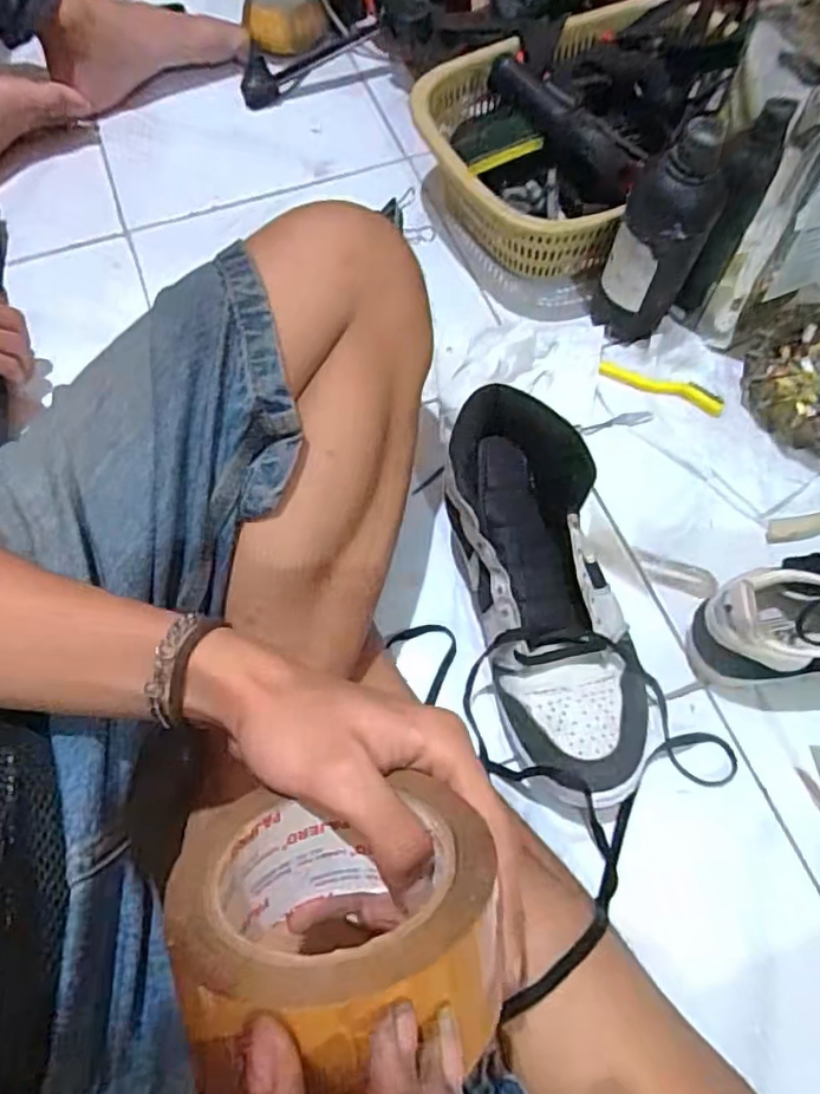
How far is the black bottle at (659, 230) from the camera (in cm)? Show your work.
Opposite edges: (718, 119), (609, 338)
True size across the view ≈ 19.3 cm
Size in the image = √((718 - 609)² + (338 - 119)²) = 245 px
Focal length ≈ 700 px
Distance from the camera = focal length × true size / size in the image = 700 × 19.3 / 245 = 55.1 cm
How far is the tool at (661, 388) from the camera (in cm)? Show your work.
Opposite edges: (599, 364), (724, 407)
True size across the view ≈ 11.3 cm
Size in the image = √((724 - 599)² + (407 - 364)²) = 132 px
Distance from the camera = focal length × true size / size in the image = 700 × 11.3 / 132 = 59.9 cm
